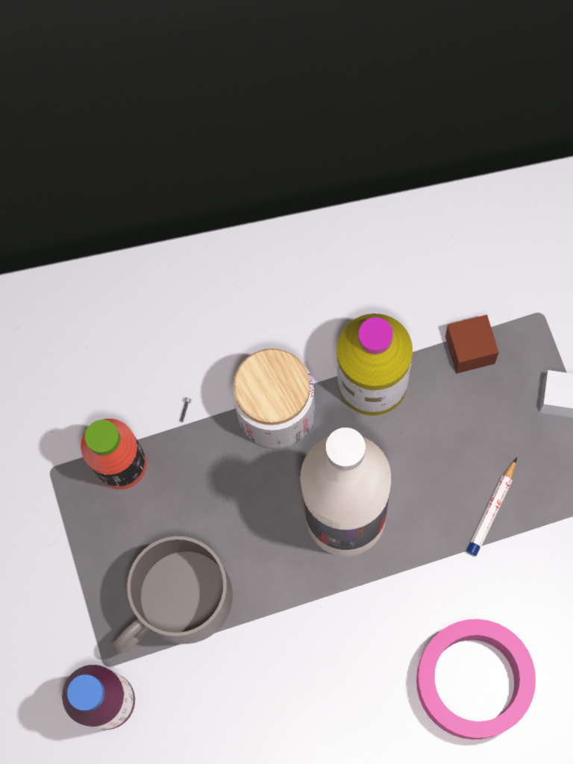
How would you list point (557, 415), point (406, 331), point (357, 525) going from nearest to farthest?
1. point (357, 525)
2. point (406, 331)
3. point (557, 415)

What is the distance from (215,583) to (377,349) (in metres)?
0.284

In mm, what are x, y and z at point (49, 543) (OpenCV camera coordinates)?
(-228, 155, 1425)

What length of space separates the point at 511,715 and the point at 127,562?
0.385 metres

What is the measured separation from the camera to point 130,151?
1780 millimetres

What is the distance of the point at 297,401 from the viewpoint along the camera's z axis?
1347 millimetres

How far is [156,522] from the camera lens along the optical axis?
1425 mm

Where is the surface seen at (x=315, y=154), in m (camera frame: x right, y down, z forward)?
(0.037, -0.291, 1.897)

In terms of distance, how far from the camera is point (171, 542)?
4.456 ft

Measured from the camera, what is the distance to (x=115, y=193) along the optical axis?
1886 millimetres

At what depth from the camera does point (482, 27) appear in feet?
5.446

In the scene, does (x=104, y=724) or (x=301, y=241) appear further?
(x=301, y=241)

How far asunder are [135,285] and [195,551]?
0.918ft

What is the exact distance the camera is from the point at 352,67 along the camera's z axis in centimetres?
168.9

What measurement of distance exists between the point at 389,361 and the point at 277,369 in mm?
105

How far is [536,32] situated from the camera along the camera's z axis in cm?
169.8

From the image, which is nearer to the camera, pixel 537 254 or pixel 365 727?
pixel 365 727
